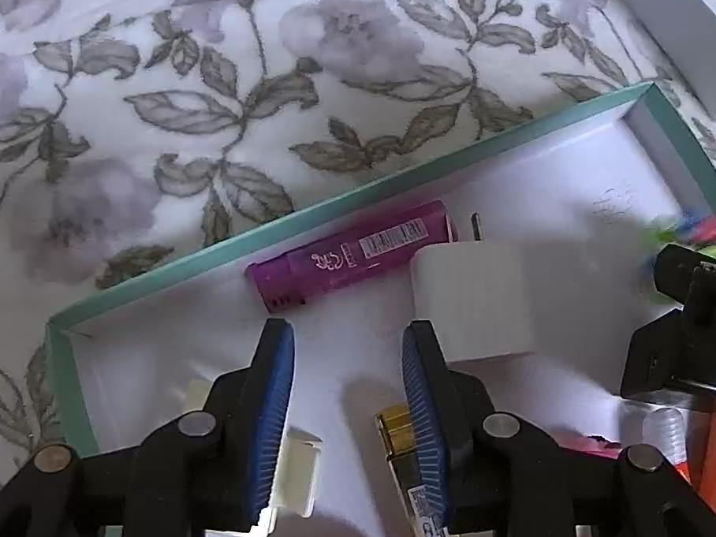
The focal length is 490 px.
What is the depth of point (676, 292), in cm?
14.9
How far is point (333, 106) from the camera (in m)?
0.221
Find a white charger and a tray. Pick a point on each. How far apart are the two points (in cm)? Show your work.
White charger: at (473, 301), depth ≈ 15.8 cm
Tray: at (169, 281), depth ≈ 16.5 cm
Difference across the image ≈ 10.7 cm
Depth difference = 16.5 - 15.8 = 0.7 cm
Total distance = √(difference across the image² + depth difference²) = √(10.7² + 0.7²) = 10.7 cm
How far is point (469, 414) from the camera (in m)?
0.079
